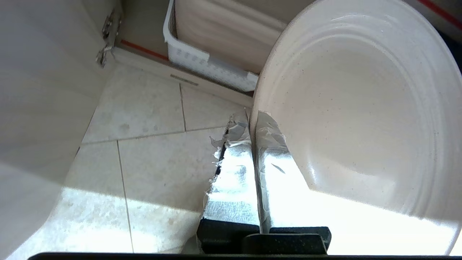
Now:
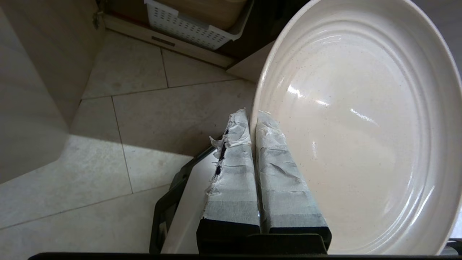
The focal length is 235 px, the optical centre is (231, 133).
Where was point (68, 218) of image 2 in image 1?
out of view
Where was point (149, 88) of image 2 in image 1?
[163, 131]
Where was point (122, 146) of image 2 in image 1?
[126, 201]
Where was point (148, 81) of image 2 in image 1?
[162, 123]
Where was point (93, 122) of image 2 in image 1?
[92, 172]
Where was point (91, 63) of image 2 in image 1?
[94, 105]
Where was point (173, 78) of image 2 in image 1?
[191, 119]
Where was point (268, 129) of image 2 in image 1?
moved
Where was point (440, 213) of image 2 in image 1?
out of view
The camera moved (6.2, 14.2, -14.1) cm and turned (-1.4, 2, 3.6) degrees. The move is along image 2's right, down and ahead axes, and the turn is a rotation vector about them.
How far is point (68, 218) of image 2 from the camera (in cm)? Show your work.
In image 1: out of view, so can't triangulate
Depth by eye ≈ 69.5 cm
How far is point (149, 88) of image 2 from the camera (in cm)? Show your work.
In image 1: (163, 131)
Lens distortion: small
Corrected for the turn = (163, 131) rotated by (1.4, -2, -3.6) degrees = (154, 130)
Parallax in y = 130 - 88 = 42 px
Pixels from centre = 130 - 133 = -3 px
Depth = (focal length × move down - pixels from centre × move ahead) / parallax = (235 × 14.2 - (-3) × (-14.1)) / 42 = (3337 - 42.3) / 42 = 3294.7 / 42 = 78.4 cm
